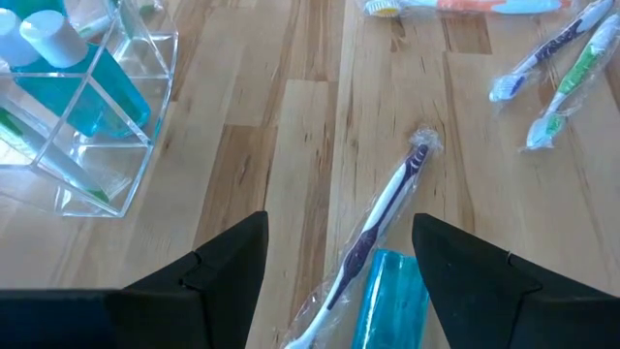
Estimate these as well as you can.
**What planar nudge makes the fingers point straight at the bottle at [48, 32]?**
5.8 inches to the left / 2.8 inches up

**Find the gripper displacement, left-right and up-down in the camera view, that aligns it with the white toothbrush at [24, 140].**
6.9 inches to the left / 0.6 inches up

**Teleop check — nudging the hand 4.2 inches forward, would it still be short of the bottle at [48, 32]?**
no

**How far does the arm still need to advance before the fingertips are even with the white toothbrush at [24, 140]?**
roughly 3.1 inches

